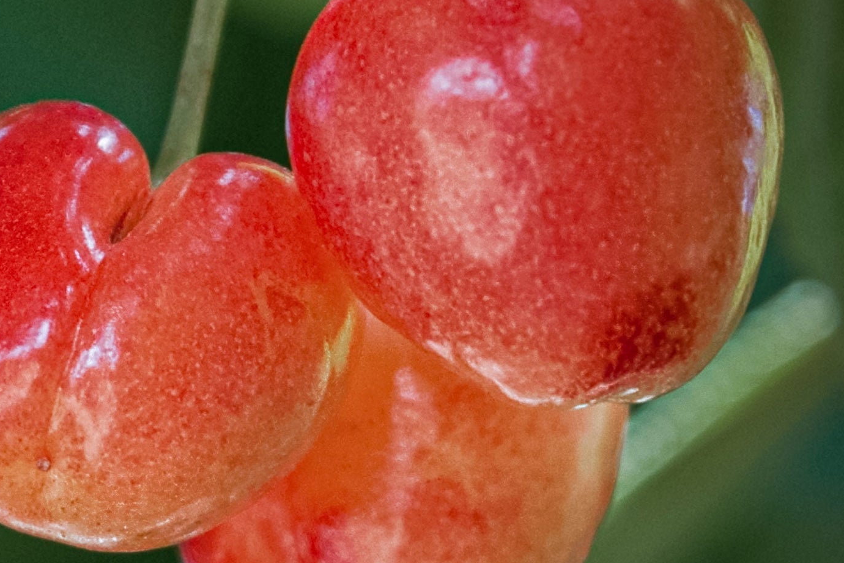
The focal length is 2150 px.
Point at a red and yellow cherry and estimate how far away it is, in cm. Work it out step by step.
Position in the image: (542, 158)
Opposite edges: (314, 29), (753, 275)
Size in the image = sqrt((753 - 314)^2 + (275 - 29)^2) = 503 px
True size: about 2.1 cm
Distance from the camera = focal length * true size / size in the image = 2150 * 2.1 / 503 = 9.0 cm
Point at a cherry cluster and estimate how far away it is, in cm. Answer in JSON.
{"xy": [358, 304], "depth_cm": 10.5}
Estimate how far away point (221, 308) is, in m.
0.10
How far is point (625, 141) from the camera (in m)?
0.09
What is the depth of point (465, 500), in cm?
10.8
